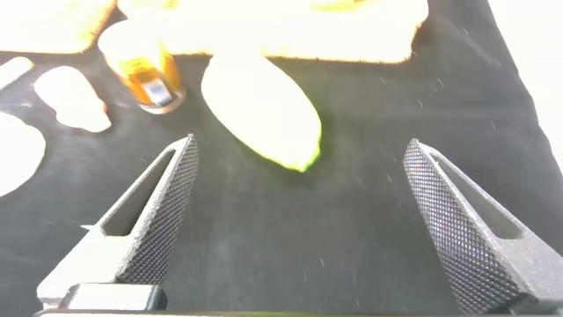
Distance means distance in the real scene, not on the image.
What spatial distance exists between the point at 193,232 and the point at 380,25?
0.326 metres

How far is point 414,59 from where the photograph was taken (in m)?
0.398

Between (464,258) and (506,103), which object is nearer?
(464,258)

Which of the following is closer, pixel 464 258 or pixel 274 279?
pixel 464 258

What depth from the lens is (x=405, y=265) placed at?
267mm

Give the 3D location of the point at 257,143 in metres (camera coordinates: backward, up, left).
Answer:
(-0.300, 0.018, 0.023)

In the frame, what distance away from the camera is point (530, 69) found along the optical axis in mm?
376

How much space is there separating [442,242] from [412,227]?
0.203 m

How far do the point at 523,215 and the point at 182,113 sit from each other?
1.320 ft

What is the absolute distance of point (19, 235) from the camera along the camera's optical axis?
0.306 metres

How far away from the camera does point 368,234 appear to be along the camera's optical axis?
28.4 cm

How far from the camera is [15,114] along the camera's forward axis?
0.394m

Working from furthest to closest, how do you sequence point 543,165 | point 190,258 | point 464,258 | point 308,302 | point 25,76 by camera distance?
point 25,76
point 543,165
point 190,258
point 308,302
point 464,258

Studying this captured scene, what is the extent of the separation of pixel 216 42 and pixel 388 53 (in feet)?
0.783

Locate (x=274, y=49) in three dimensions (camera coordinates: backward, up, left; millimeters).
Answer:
(-402, 158, 6)

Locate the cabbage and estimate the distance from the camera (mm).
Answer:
[259, 106], 301 mm

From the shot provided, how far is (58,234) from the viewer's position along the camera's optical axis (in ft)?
0.997

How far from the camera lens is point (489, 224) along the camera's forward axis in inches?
3.46
